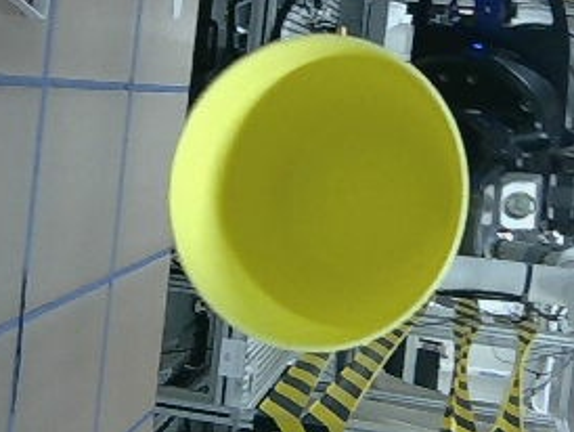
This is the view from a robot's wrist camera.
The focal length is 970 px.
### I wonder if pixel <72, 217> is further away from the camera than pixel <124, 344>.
Nope.

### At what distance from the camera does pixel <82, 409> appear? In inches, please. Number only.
46.7

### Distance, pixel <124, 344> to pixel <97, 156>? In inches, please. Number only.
11.7

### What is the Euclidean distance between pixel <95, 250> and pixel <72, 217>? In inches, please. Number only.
3.4

